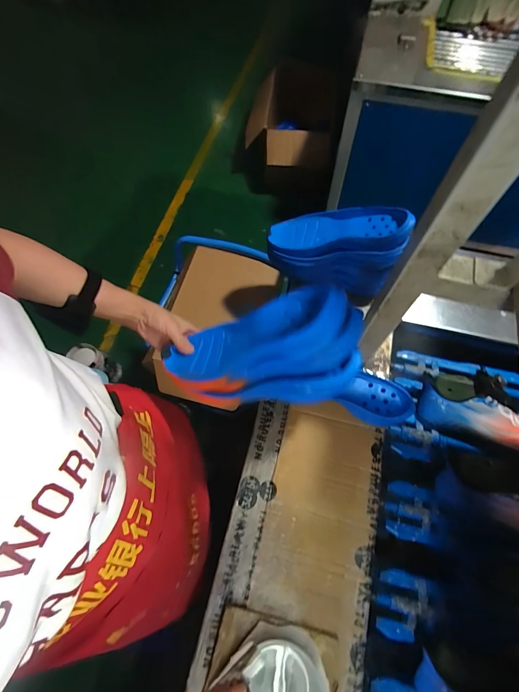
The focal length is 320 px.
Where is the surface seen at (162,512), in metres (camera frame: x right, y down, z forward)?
(-0.125, 0.218, 0.415)

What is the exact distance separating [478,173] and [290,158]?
163.5cm

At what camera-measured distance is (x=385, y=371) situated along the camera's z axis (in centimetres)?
63.4

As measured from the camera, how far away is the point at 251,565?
1.631 feet

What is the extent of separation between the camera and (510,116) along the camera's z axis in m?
0.220

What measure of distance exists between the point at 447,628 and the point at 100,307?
712 millimetres

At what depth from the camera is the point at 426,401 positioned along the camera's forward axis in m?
0.621

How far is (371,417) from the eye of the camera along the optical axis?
0.571 meters

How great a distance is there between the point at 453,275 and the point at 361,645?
529mm

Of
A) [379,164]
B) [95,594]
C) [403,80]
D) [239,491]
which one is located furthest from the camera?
[379,164]

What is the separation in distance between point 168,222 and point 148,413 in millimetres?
1731

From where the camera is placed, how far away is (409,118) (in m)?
1.192

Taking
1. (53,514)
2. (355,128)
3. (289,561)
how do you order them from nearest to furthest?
(53,514) → (289,561) → (355,128)

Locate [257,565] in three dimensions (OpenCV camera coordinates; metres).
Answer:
(-0.002, 0.344, 0.492)

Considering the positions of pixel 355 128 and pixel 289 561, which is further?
pixel 355 128

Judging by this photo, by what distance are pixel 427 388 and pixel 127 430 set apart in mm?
546

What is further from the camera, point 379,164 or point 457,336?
point 379,164

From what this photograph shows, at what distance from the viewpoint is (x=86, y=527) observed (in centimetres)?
23.4

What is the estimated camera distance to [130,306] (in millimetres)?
493

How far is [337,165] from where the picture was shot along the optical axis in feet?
5.032

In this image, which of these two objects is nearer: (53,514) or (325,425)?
(53,514)

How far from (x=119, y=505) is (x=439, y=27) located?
1808mm

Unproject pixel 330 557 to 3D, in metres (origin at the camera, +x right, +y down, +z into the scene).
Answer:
(0.113, 0.336, 0.495)
